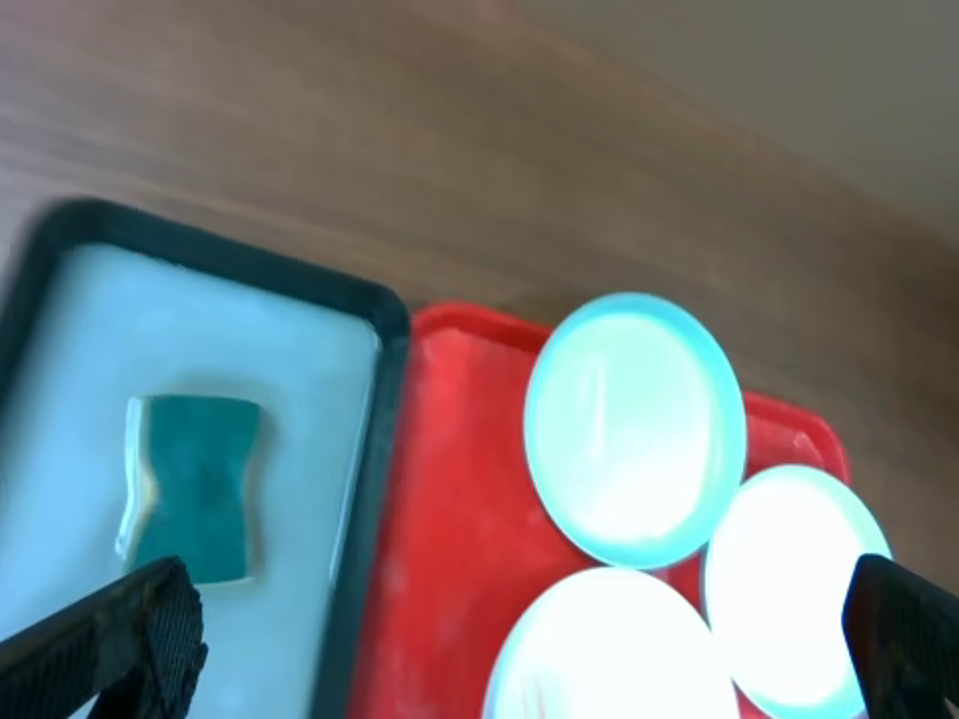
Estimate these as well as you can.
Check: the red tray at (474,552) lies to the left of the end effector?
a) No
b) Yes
b
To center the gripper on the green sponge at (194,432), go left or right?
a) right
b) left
b
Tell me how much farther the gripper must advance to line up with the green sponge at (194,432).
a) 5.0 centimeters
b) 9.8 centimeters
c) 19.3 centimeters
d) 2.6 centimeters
c
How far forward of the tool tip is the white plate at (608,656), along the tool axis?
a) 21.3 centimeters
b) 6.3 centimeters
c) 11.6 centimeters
a
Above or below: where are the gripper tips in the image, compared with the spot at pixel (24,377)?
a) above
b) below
b
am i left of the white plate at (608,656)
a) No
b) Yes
b
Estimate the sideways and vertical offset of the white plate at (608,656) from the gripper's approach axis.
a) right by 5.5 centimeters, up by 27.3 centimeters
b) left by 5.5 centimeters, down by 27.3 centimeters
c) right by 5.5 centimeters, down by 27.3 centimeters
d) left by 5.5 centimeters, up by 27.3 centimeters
c
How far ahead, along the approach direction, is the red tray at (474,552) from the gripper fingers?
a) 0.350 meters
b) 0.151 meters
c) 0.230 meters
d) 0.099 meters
c
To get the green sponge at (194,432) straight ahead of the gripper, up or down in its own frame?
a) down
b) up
a
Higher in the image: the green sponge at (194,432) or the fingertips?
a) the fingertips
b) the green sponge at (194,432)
b
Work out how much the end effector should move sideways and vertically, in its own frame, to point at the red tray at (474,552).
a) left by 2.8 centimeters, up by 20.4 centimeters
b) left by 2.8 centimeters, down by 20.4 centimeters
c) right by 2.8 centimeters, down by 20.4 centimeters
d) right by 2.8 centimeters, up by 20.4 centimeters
b
